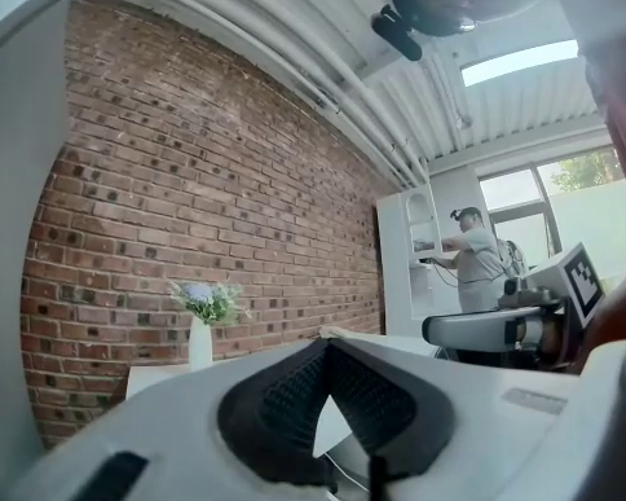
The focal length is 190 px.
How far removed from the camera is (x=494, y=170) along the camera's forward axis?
2055 mm

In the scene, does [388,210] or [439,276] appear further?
[439,276]

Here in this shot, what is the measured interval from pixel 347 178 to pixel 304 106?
0.71 meters

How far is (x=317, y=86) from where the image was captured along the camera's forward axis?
129.5 centimetres

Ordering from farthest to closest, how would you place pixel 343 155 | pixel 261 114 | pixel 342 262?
1. pixel 343 155
2. pixel 342 262
3. pixel 261 114

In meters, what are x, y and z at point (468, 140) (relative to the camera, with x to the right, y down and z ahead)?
(2.105, -1.497, 1.990)

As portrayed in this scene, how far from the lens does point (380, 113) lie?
1458 millimetres

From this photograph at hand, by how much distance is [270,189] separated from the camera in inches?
40.93

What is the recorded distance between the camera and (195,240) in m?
0.73

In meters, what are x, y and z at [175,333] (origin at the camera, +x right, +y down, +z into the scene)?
(-0.510, 0.307, 0.612)

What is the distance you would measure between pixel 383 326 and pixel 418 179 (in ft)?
6.89

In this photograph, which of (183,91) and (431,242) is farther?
(431,242)

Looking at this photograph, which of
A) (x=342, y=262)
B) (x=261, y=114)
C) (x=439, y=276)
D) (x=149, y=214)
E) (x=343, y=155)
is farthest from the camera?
(x=439, y=276)

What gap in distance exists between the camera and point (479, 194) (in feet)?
6.76

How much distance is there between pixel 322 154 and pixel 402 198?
2.725 feet

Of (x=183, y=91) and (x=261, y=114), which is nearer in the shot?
(x=183, y=91)

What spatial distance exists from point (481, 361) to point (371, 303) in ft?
5.20

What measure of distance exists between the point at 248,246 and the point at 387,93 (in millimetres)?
2040

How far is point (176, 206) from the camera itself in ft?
2.25

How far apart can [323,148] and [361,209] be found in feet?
2.10

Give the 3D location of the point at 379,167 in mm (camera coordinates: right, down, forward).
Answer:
(847, -1063, 2301)

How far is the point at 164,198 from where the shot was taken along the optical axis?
654 mm

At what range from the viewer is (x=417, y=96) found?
1556 mm
